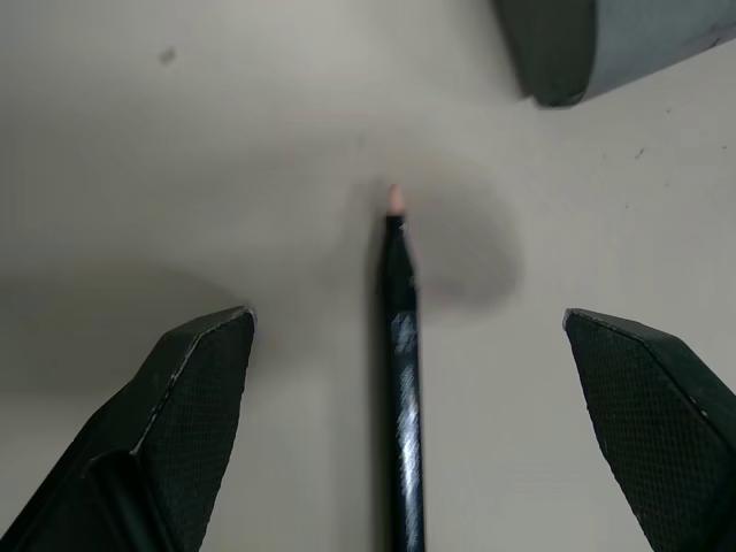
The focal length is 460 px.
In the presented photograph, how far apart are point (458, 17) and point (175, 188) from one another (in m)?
0.073

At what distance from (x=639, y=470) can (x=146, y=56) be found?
0.119 metres

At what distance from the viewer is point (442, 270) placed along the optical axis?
0.108m

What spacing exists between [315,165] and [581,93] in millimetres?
57

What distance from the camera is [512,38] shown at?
103 mm

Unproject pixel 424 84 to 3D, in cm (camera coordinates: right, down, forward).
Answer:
(1.3, -4.4, 10.1)

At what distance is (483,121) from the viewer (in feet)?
0.343

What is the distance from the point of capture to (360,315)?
0.105 meters

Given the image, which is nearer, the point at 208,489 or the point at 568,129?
the point at 208,489

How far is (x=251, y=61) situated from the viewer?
94 millimetres

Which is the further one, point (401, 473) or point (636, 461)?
point (401, 473)

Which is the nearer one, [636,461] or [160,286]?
[636,461]

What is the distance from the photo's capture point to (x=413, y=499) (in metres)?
0.107

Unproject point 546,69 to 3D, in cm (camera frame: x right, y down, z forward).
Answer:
(3.7, -4.3, 9.1)

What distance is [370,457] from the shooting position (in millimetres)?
109

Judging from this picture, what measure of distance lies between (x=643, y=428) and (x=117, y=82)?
0.380 feet

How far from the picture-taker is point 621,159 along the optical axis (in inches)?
4.41

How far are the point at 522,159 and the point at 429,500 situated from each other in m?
0.088

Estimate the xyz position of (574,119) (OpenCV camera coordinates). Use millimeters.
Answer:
(50, -39, 108)

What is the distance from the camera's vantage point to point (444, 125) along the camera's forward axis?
103mm

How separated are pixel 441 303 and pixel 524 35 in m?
0.061
